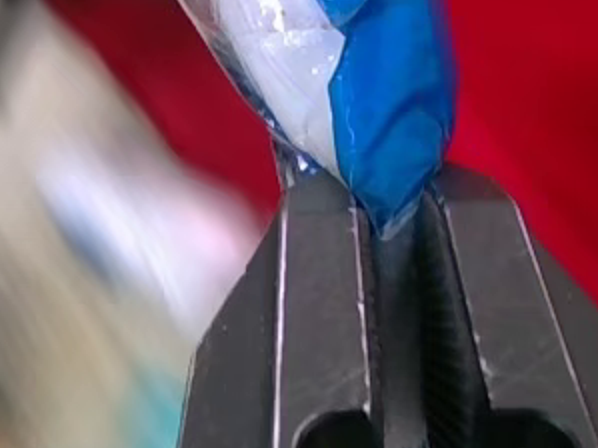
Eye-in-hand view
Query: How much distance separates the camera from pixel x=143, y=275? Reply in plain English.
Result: The distance between the lens and pixel x=143, y=275 is 0.215 m.
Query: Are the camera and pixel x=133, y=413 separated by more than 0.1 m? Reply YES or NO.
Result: YES
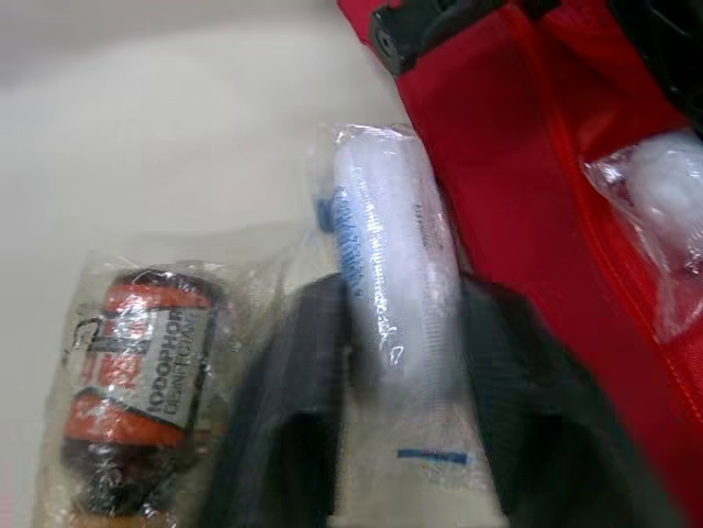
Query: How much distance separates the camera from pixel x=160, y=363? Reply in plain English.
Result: The distance between the lens and pixel x=160, y=363 is 0.088 m.
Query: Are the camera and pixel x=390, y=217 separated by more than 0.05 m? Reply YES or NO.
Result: YES
